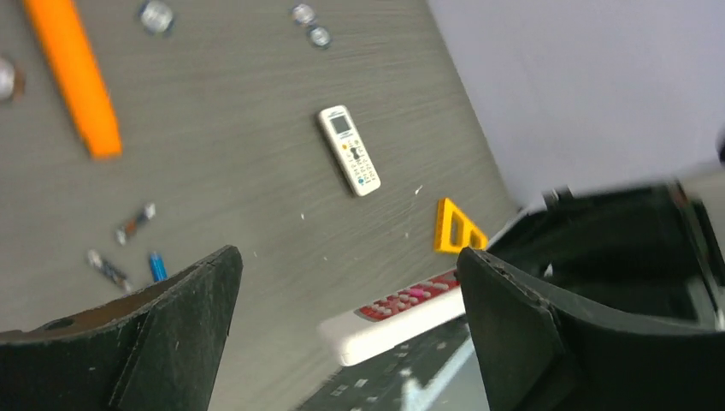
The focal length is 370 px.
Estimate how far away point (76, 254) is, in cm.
32.1
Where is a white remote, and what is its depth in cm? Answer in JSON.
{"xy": [336, 120], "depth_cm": 51.9}
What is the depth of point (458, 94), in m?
0.788
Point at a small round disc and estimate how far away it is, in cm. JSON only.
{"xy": [321, 38], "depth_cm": 57.2}
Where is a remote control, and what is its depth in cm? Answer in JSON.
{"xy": [363, 333], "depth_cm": 20.5}
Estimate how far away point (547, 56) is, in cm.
71.8
